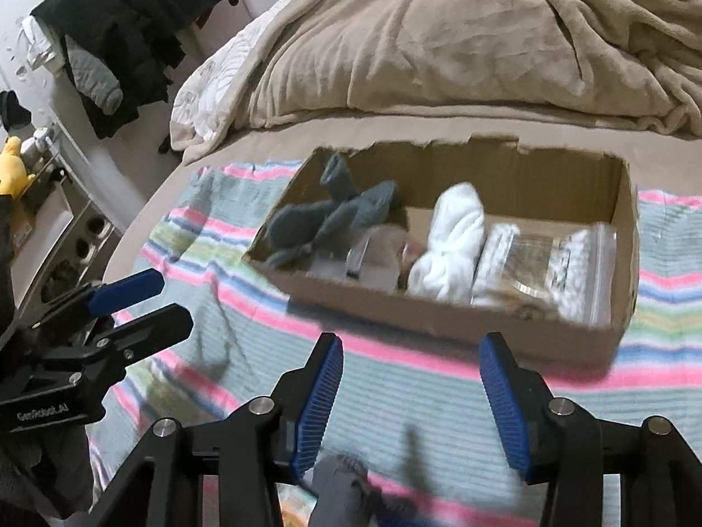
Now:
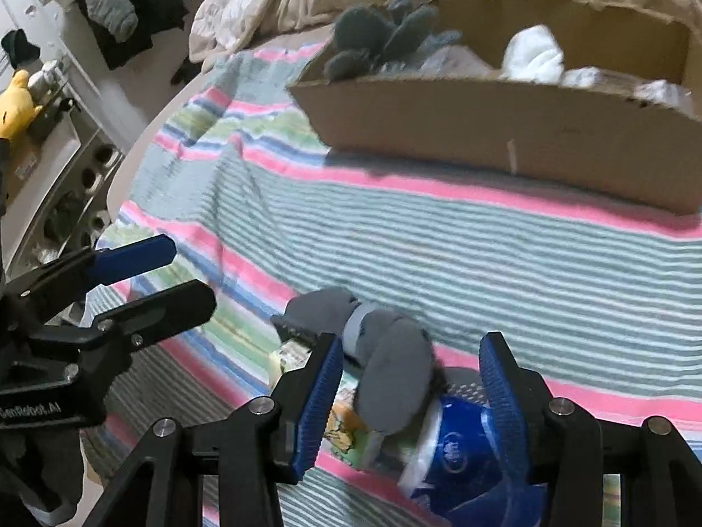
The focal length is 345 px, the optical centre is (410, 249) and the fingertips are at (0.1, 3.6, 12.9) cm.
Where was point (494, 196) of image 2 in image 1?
[419, 361]
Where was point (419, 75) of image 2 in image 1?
[340, 280]
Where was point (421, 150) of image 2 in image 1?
[360, 314]
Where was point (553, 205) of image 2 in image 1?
[467, 369]
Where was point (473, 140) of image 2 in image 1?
[396, 319]
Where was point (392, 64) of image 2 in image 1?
[323, 252]
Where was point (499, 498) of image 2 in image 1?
out of view
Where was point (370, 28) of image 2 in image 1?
[298, 226]
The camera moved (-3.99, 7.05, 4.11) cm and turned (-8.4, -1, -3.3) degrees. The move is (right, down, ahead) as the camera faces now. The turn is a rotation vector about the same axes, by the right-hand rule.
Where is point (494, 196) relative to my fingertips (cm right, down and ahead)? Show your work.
In image 1: (419, 361)
Lens distortion: small
Corrected for the turn = (419, 361) rotated by (8.4, 1, 3.3) degrees = (420, 308)
Shift in y = 308 - 196 = 112 px
Pixels from centre = 308 - 249 = 59 px
Depth = (focal length * move down - pixels from centre * move ahead) / shift = (345 * 7.05 - 59 * 4.11) / 112 = (2432.25 - 242.49) / 112 = 2189.76 / 112 = 19.6 cm
Right of the camera ≈ 4.9 cm
Down from the camera ≈ -3.1 cm
Offset = (right, down, depth) - fingertips = (4.9, -3.1, 19.6) - (0.1, 3.6, 12.9) = (4.8, -6.7, 6.7) cm
Between the fingers? no
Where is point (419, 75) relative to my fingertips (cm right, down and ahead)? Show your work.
In image 1: (340, 280)
Lens distortion: too large to triangulate
Depth ≈ 15.0 cm
Right of the camera ≈ 0.4 cm
Down from the camera ≈ -8.3 cm
Offset = (right, down, depth) - fingertips = (0.4, -8.3, 15.0) - (0.1, 3.6, 12.9) = (0.3, -11.9, 2.1) cm
Between the fingers? no
